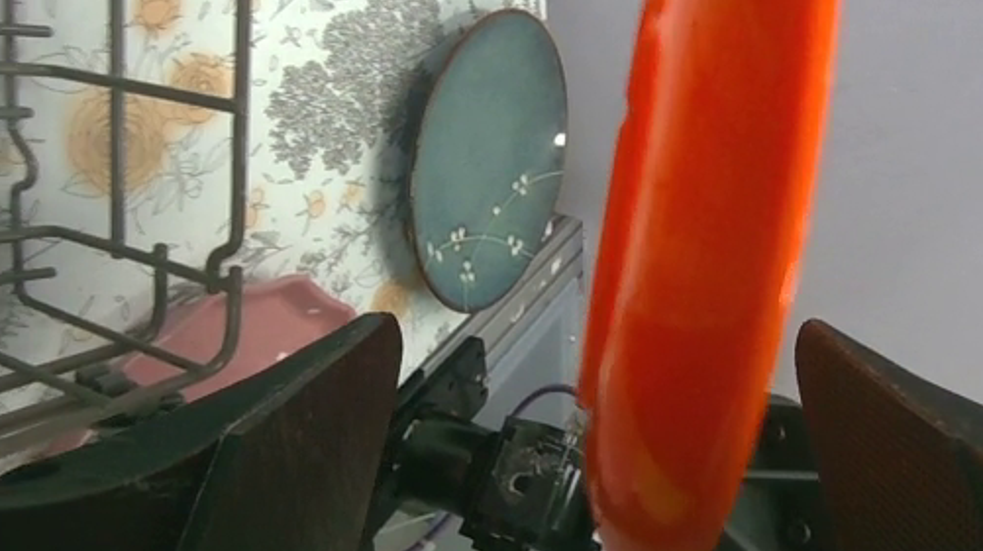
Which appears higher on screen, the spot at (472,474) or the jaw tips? the jaw tips
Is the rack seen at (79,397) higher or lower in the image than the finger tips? lower
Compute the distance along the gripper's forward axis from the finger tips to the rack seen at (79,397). 0.8in
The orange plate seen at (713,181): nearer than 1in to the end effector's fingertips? no
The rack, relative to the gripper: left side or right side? left
